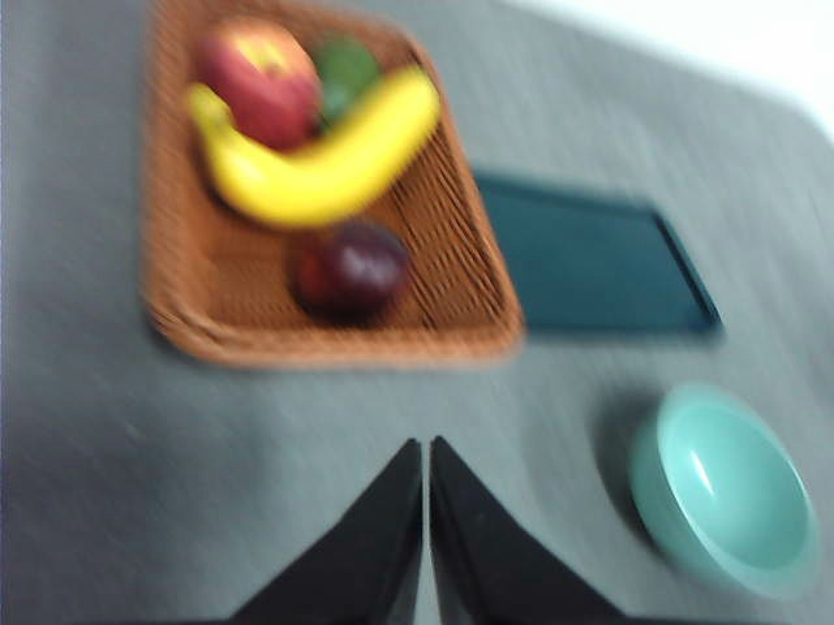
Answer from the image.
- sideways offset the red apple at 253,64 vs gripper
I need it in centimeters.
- 9.9 centimeters to the left
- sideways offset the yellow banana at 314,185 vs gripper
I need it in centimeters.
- 6.6 centimeters to the left
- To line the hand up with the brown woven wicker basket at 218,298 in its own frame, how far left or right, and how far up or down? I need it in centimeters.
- 11.4 centimeters to the left and 3.4 centimeters down
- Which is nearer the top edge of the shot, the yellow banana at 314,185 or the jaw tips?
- the yellow banana at 314,185
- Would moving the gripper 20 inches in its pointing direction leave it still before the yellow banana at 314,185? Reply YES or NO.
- NO
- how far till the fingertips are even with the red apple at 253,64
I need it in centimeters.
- 25.9 centimeters
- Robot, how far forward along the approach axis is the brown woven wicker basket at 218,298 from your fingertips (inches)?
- 7.8 inches
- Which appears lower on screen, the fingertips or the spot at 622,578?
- the spot at 622,578
